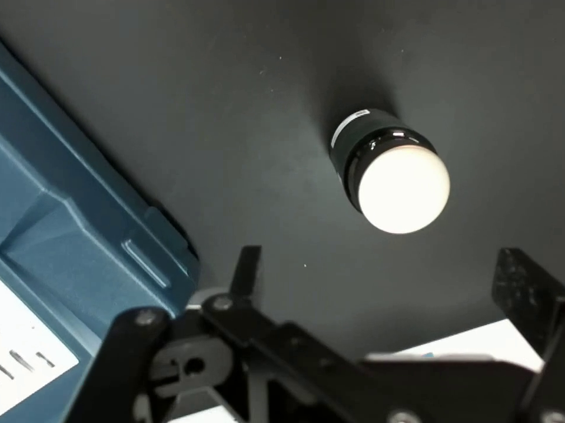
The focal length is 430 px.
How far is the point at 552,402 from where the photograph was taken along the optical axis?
7.1 cm

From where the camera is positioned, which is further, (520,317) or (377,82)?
(377,82)

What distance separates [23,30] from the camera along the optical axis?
323mm

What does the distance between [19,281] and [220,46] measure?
0.219m

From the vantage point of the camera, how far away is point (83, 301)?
0.308 m

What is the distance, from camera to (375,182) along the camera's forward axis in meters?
0.246

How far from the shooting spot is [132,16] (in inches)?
12.56

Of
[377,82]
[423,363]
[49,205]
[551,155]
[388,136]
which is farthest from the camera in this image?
[551,155]

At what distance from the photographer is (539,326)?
5.00 inches

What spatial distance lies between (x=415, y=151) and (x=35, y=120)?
0.249 metres

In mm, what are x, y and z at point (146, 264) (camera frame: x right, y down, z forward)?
(-96, 38, 311)

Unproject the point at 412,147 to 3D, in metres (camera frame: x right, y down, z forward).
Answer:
(0.074, -0.036, 0.241)

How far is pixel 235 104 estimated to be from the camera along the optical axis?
343 mm

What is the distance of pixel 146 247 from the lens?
0.321m

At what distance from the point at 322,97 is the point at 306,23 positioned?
0.182 ft

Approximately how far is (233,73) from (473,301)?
0.310 m

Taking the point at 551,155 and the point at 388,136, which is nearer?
the point at 388,136

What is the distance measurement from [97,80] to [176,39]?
0.225 feet

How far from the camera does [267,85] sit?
0.338 metres

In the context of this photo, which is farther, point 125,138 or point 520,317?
point 125,138

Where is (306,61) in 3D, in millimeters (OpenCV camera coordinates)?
(19, -116, 332)

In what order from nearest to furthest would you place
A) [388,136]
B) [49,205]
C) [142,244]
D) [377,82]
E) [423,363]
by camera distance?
1. [423,363]
2. [388,136]
3. [49,205]
4. [142,244]
5. [377,82]

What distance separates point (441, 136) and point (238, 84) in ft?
0.562
